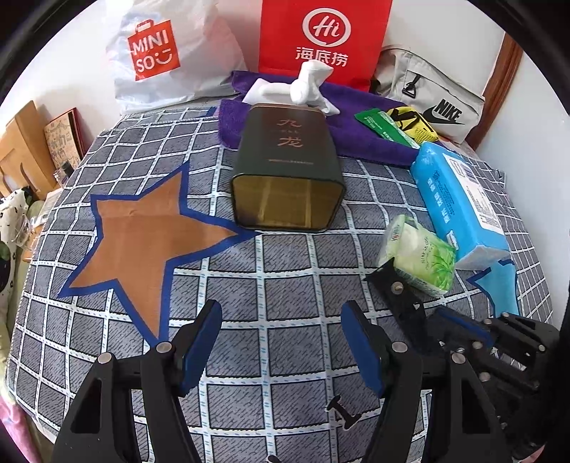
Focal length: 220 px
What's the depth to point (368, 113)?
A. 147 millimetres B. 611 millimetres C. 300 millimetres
C.
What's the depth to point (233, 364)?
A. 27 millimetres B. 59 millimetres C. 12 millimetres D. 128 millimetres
D.
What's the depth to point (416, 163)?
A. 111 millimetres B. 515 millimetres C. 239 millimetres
C.
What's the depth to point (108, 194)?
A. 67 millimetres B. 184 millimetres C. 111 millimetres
B.
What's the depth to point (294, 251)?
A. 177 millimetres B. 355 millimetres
A.
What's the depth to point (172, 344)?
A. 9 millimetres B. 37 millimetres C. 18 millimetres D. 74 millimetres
D.
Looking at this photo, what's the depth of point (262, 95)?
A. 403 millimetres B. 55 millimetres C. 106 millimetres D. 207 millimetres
D.
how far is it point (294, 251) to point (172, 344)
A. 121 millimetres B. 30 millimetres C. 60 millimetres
A.
